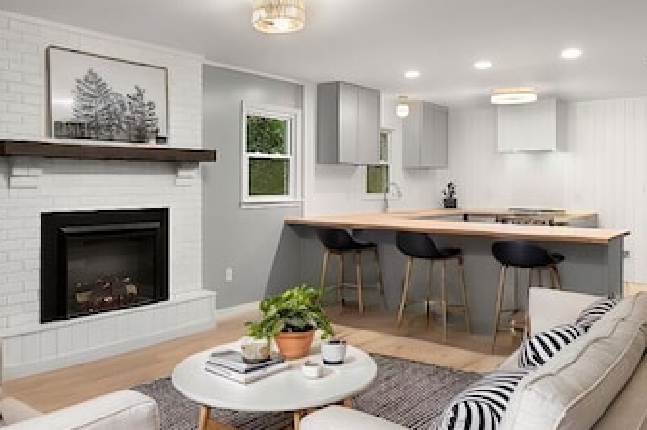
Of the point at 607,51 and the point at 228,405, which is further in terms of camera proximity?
the point at 607,51

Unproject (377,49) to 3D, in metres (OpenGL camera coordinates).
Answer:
(0.43, 1.36, -4.81)

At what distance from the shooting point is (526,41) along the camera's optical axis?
4.57m

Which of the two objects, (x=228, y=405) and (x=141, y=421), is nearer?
(x=141, y=421)

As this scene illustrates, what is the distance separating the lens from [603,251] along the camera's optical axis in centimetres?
458

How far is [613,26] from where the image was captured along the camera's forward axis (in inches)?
162

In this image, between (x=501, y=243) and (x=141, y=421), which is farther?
(x=501, y=243)

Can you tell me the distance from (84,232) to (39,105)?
0.96 m

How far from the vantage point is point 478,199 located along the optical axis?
875cm

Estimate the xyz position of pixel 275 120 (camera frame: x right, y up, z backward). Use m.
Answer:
(-0.51, 1.00, -6.12)

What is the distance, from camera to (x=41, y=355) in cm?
394

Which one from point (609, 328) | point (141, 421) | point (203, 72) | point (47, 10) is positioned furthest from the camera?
point (203, 72)

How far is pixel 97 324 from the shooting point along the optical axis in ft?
14.0

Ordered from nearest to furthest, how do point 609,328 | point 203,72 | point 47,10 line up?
point 609,328, point 47,10, point 203,72

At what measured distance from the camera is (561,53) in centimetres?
499

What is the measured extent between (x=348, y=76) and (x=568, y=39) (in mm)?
2218

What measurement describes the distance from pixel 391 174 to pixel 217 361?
5.45 m

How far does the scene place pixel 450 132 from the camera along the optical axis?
8.89m

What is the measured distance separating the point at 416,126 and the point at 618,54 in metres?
3.17

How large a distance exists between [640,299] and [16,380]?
3.55m

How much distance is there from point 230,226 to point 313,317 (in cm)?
277

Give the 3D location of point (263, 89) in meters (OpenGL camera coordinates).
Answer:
(-0.61, 1.27, -5.84)

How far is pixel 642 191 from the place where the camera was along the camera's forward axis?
754 cm
